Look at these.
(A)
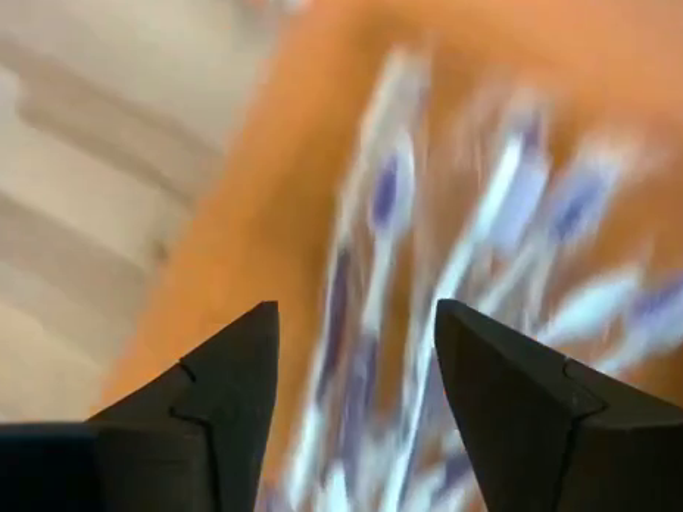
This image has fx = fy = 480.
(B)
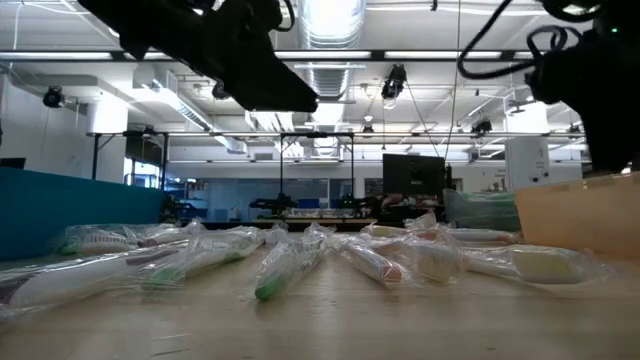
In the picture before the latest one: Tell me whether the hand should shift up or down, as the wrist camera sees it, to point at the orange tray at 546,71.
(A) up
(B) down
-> (A)
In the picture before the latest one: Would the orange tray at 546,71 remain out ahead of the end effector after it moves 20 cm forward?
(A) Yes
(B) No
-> (B)
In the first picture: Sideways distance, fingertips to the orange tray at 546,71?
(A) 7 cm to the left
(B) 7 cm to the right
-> (B)
